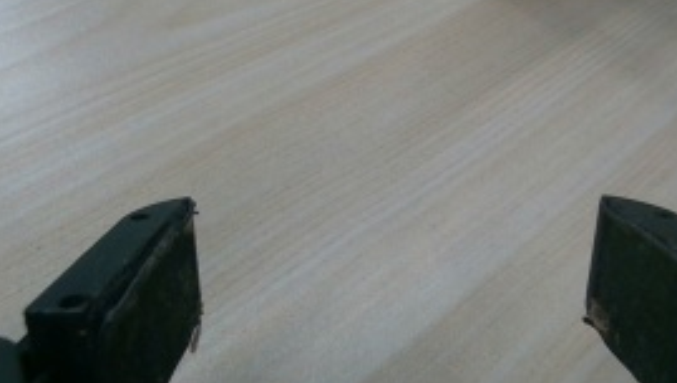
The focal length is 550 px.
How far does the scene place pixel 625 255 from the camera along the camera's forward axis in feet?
0.284

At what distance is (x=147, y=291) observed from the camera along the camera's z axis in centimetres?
7.6

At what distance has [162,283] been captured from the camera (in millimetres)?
81

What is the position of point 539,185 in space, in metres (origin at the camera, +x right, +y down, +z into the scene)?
(0.059, -0.002, 0.159)

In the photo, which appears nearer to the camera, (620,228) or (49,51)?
(620,228)

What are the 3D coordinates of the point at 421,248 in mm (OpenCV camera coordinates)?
(22, 15, 144)

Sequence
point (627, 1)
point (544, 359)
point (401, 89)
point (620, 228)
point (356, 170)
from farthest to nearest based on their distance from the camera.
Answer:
point (627, 1) > point (401, 89) > point (356, 170) > point (544, 359) > point (620, 228)

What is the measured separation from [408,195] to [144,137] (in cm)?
7.9

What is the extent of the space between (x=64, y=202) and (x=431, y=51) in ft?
0.412

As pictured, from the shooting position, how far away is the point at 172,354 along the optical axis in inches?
3.38

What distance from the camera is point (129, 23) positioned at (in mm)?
190

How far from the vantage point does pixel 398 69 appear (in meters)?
0.184

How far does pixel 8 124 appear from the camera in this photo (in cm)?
16.1

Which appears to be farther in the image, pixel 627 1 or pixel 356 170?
pixel 627 1

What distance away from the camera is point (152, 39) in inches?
7.32

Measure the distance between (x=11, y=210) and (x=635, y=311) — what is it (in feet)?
0.479

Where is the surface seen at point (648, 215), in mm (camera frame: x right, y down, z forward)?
(50, 4, 87)

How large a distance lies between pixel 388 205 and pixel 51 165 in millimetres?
94

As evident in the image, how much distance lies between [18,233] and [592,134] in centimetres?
16.8

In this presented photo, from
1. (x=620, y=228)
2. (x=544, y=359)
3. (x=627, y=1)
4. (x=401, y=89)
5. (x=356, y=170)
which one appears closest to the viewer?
(x=620, y=228)

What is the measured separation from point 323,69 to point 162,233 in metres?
0.111

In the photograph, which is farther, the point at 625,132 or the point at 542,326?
the point at 625,132

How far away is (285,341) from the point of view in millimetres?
128
